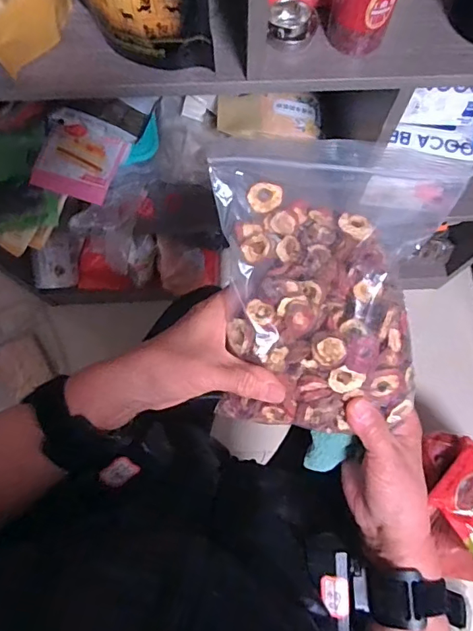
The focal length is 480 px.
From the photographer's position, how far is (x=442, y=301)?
1240 millimetres

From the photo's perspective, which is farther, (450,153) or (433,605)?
(450,153)

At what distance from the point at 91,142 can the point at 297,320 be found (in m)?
0.497

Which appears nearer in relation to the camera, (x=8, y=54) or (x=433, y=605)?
(x=433, y=605)

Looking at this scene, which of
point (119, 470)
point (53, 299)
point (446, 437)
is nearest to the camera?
point (119, 470)

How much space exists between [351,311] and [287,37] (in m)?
0.287

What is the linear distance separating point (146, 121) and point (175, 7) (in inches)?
11.75

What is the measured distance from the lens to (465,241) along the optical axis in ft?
3.368

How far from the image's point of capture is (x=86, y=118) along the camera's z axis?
0.665m

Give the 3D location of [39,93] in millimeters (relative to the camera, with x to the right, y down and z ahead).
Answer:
(-196, -222, 468)

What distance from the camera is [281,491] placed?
455mm

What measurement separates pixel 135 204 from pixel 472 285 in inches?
34.03

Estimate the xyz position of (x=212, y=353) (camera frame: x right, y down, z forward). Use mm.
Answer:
(-16, 25, 324)

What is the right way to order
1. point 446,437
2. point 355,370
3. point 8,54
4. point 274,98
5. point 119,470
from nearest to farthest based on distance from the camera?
point 355,370 < point 119,470 < point 8,54 < point 274,98 < point 446,437

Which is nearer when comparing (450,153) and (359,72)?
(359,72)

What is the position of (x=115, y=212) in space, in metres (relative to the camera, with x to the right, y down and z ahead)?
(-0.179, -0.155, 0.706)

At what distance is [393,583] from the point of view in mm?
343

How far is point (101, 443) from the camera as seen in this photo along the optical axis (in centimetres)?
36.4

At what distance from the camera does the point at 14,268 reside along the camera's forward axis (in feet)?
3.222

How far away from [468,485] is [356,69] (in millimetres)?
689

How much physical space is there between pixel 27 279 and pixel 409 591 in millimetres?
897

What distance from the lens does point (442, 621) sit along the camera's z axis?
1.114ft

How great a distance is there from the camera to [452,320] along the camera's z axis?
3.989ft
